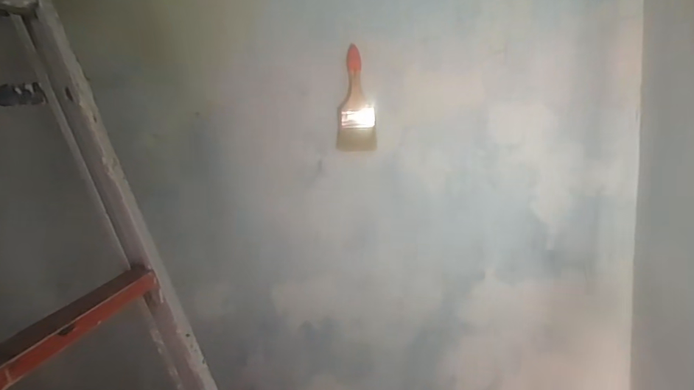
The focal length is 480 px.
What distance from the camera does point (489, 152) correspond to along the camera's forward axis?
1.010 meters

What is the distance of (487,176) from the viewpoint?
101.8 centimetres

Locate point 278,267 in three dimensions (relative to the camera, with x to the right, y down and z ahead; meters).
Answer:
(-0.156, 0.166, 1.109)

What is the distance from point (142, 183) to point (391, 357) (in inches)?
26.00

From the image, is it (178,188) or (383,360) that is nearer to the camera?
(178,188)

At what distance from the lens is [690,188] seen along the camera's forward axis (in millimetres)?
884

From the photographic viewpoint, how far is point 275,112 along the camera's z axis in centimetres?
103.0

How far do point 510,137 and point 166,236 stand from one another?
739mm

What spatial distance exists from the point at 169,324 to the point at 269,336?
1.996 feet

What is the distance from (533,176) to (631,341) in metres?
0.415

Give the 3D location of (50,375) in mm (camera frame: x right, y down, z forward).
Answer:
(-799, 487, 1305)

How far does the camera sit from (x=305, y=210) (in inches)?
42.51

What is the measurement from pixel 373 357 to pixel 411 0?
31.26 inches

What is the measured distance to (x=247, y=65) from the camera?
1053 mm

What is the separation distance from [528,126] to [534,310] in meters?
0.402

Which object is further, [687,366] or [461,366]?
[461,366]

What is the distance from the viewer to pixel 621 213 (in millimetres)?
1018

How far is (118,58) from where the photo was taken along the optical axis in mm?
929

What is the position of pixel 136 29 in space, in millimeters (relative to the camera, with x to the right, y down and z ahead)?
(-418, -329, 962)

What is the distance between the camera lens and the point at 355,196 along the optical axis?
105.2 cm
